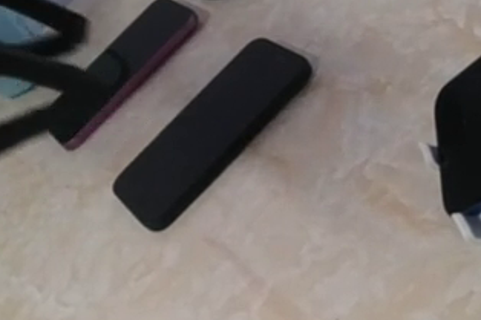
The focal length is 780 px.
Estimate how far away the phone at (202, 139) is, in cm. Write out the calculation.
True size: about 14.6 cm
Endpoints: (132, 213), (289, 50)
Size in the image = sqrt((289 - 132)^2 + (213 - 50)^2) = 226 px
Depth = focal length * true size / size in the image = 780 * 14.6 / 226 = 50.4 cm
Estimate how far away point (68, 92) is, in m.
0.31
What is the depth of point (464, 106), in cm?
36.6
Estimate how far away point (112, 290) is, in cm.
46.5
